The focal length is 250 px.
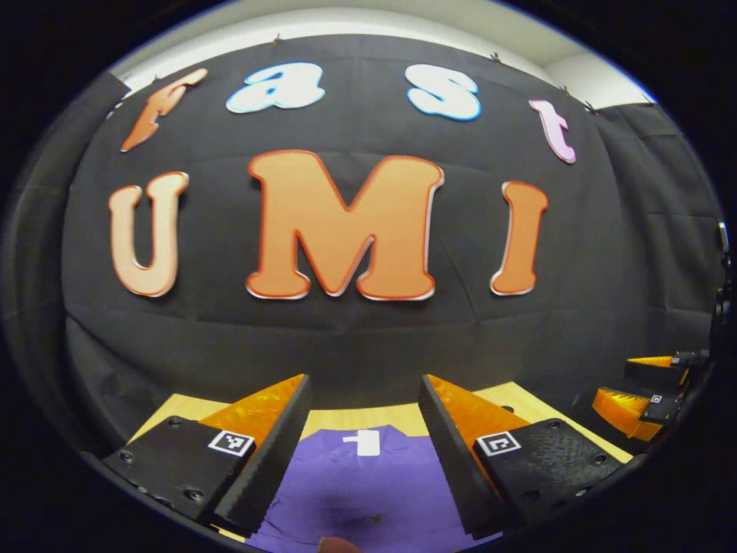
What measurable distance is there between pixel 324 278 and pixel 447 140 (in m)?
0.41

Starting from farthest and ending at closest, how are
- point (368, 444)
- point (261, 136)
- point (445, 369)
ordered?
point (445, 369) > point (368, 444) > point (261, 136)

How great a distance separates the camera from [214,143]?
0.38 m

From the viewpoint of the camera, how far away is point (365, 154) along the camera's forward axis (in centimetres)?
41.3

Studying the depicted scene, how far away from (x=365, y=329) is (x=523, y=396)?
635 mm

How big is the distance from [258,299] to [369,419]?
1.568 ft

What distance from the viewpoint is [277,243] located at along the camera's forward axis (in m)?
0.44

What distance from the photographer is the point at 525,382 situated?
0.65m

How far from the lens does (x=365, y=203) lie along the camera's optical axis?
0.43m

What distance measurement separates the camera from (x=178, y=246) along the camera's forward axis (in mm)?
416

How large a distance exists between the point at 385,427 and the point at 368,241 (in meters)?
0.53

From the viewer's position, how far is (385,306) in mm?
498

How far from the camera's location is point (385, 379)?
1.862ft

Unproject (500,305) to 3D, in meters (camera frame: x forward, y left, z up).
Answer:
(0.530, -0.319, -0.077)

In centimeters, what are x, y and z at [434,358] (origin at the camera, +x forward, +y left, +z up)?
(55.5, -16.2, -22.6)

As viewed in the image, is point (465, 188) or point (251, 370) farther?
point (251, 370)

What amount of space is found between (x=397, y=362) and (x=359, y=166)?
0.49 metres

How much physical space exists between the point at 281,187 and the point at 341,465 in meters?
0.68

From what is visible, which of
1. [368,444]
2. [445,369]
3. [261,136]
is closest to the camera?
[261,136]

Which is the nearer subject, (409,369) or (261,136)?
(261,136)

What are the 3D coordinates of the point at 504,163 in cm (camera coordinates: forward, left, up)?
(43.7, -30.9, 29.2)

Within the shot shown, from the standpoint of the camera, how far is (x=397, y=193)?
43.2 cm

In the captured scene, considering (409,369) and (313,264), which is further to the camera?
(409,369)
